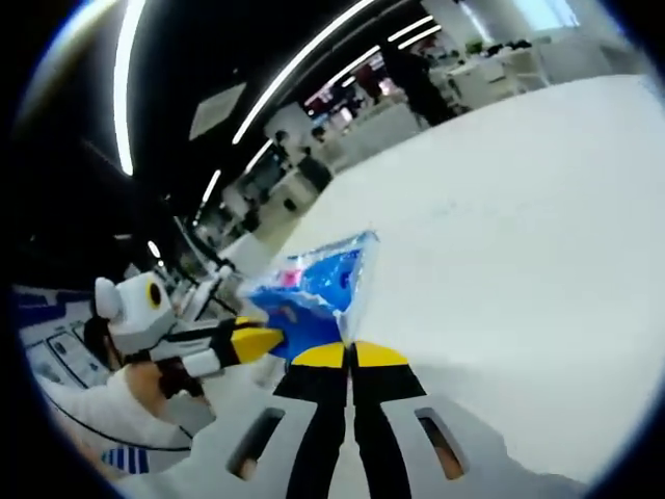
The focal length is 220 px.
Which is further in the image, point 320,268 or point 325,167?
point 325,167

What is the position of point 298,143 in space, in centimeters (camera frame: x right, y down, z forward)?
(-78.1, -165.2, 335.1)

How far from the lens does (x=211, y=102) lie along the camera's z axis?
2226mm

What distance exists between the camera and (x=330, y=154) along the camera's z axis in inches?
108.32

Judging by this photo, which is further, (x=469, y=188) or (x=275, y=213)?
(x=275, y=213)

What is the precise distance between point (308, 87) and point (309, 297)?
16.849ft

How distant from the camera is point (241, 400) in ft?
1.138

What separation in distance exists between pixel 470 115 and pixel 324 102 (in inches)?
127.32

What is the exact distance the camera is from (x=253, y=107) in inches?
144.17

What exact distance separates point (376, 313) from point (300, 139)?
362.6cm

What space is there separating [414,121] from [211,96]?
9.534 ft

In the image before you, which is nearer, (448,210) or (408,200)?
(448,210)

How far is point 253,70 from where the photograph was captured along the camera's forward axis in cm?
250.0

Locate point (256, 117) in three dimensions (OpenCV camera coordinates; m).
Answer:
(-2.020, -2.824, 4.091)

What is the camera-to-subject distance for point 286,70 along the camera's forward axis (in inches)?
119.94

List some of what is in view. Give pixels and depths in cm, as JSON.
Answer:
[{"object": "pack", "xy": [312, 286], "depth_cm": 15.0}]

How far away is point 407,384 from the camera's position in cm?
6.6

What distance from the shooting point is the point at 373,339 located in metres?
0.292
